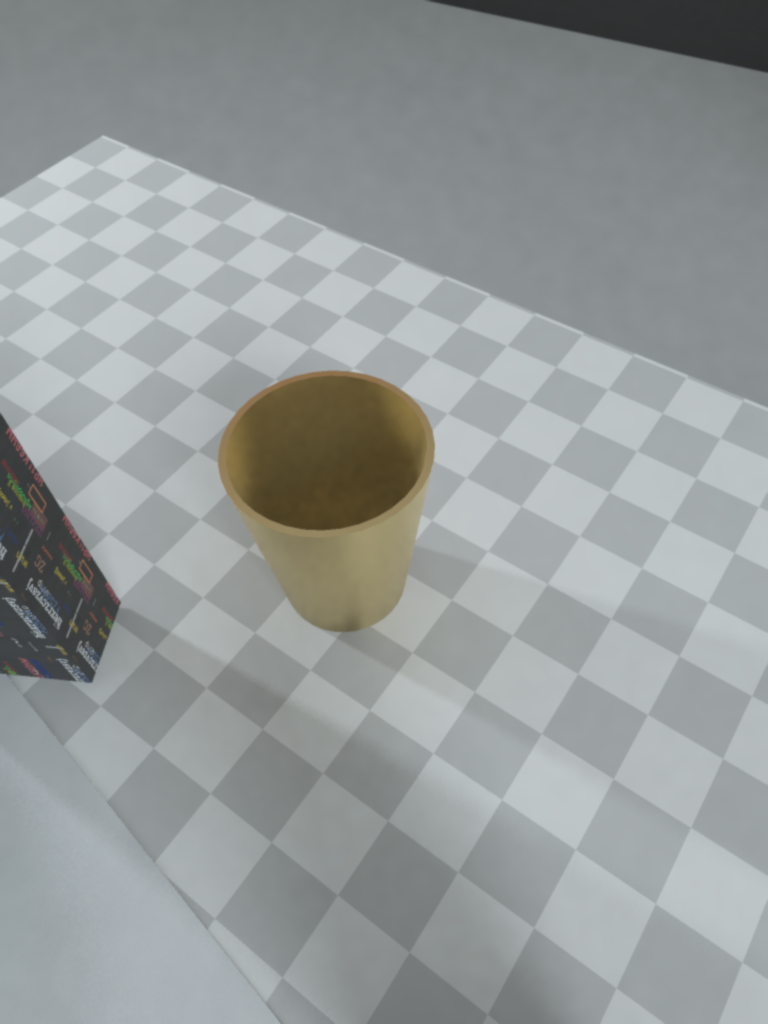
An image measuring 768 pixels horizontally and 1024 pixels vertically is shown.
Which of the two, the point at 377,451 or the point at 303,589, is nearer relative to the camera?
the point at 303,589

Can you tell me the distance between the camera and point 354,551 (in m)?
0.287

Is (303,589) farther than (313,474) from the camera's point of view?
No

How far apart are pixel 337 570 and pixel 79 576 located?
0.374 ft

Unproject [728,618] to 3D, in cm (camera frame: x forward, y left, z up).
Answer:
(35.7, -15.8, -4.9)

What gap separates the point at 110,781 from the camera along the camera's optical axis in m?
0.324

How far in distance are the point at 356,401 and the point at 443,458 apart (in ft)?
0.334

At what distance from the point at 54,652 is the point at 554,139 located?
2.178 metres

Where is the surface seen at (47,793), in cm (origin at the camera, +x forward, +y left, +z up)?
(32.0, 13.8, -11.6)

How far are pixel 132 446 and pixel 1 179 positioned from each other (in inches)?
81.96

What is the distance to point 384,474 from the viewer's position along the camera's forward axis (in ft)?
1.150

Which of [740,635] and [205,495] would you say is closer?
[740,635]

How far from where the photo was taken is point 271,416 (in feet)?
1.060

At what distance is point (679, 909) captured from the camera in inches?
11.36

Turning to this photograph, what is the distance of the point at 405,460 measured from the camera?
1.084ft

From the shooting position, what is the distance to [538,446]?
42.0 centimetres

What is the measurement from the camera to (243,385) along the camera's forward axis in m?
0.455
